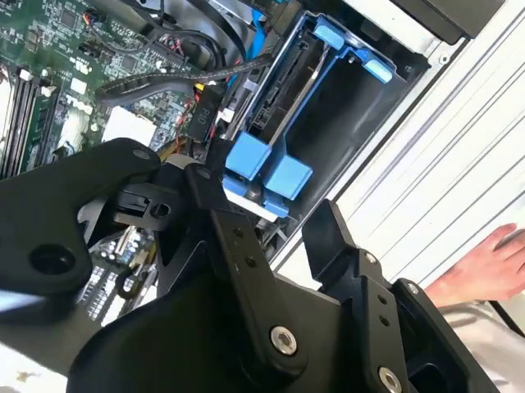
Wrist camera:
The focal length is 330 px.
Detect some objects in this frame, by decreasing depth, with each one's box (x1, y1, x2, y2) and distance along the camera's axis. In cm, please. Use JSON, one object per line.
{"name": "green circuit board", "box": [0, 0, 194, 172], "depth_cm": 30.1}
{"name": "black cable", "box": [84, 12, 158, 56], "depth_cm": 29.8}
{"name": "black cable", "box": [121, 0, 226, 69], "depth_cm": 29.2}
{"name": "blue cable", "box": [227, 10, 266, 88], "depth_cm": 21.8}
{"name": "black cable", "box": [95, 54, 272, 106], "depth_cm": 15.2}

